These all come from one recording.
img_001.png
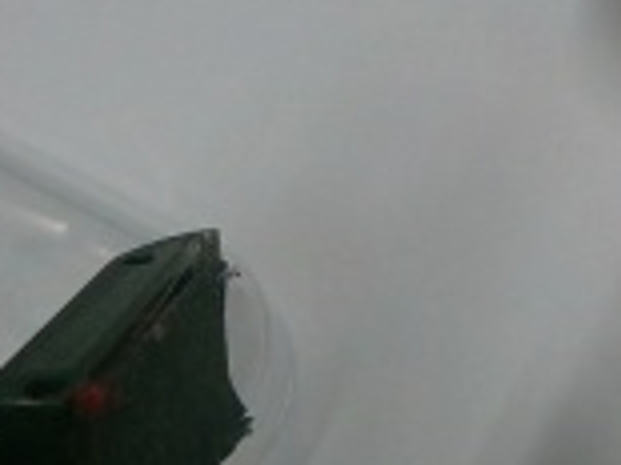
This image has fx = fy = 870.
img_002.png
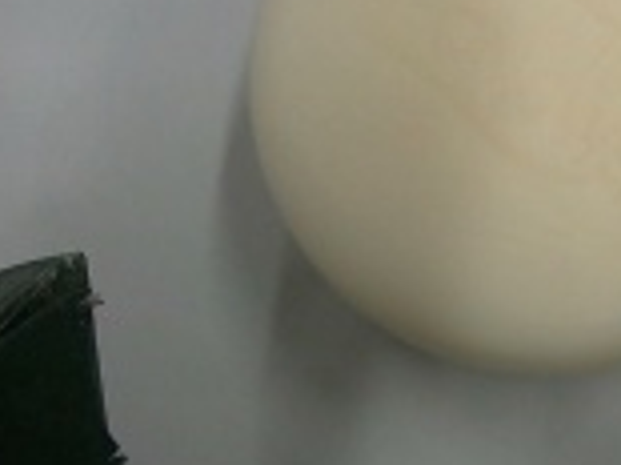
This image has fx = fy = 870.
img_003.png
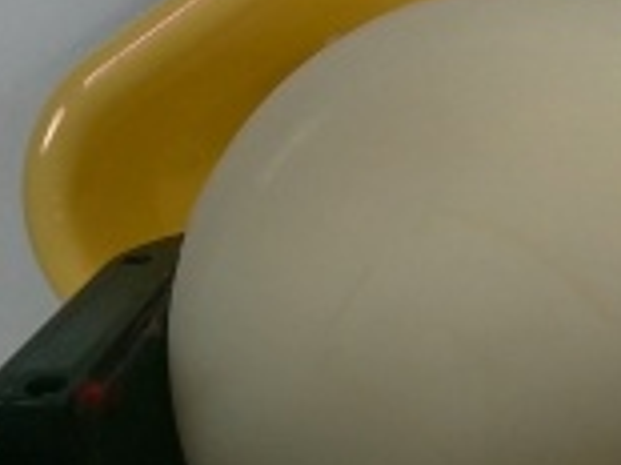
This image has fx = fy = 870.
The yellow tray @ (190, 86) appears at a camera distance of 4.8 inches.
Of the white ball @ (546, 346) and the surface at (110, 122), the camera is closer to the white ball @ (546, 346).
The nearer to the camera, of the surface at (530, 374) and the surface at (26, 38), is the surface at (530, 374).
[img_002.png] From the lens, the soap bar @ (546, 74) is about 3.5 inches away.
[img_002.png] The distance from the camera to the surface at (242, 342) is 5.2 inches.
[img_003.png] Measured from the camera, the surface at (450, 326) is 2.6 inches away.
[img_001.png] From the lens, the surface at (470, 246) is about 6.7 inches away.
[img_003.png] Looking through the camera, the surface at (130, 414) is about 3.0 inches away.
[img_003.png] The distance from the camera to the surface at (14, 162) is 6.0 inches.
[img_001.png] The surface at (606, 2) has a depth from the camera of 7.5 inches.
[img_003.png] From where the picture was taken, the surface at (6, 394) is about 2.8 inches away.
